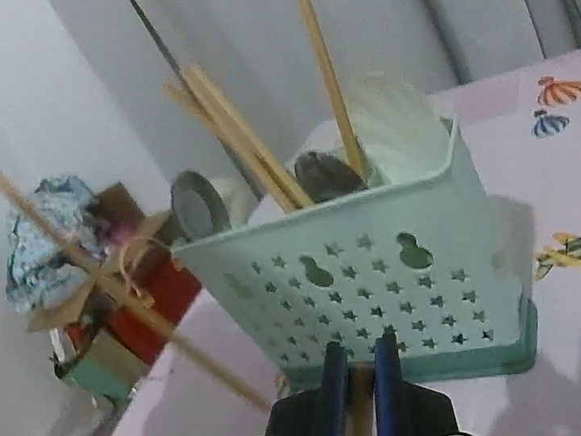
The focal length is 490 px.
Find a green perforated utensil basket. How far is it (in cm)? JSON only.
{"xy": [425, 260], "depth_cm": 23.6}
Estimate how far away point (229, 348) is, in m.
0.43
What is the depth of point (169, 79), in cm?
137.9
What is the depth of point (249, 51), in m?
1.22
